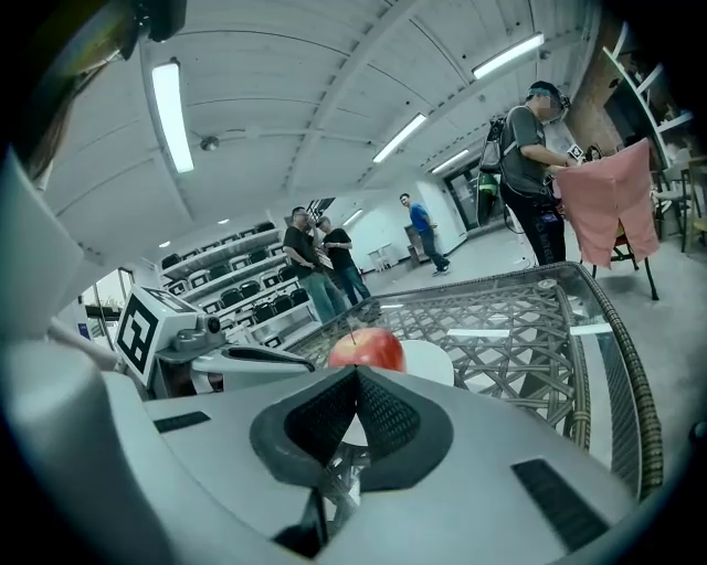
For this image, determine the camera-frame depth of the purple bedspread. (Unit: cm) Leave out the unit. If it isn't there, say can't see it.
can't see it
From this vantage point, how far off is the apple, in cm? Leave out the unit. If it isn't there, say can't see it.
14
